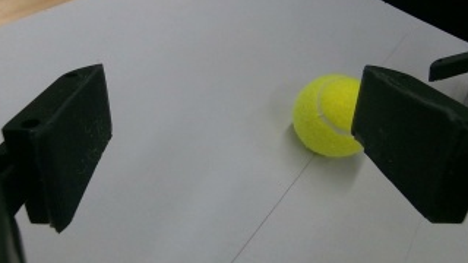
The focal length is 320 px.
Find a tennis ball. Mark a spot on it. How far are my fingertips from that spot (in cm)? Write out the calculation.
Where the fingertips would meet: pixel (226, 97), depth ≈ 10.8 cm
Tennis ball: pixel (325, 105), depth ≈ 23.4 cm
Ahead = object depth − fingertip depth = 23.4 − 10.8 = 12.6 cm
Right of the fingertips ≈ 7.9 cm
Down from the fingertips ≈ 0.1 cm
Total distance = √(ahead² + right² + down²) = √(12.6² + 7.9² + 0.1²) = 14.9 cm
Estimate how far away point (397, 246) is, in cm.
23.0
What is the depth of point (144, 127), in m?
0.259
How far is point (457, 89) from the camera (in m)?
0.371
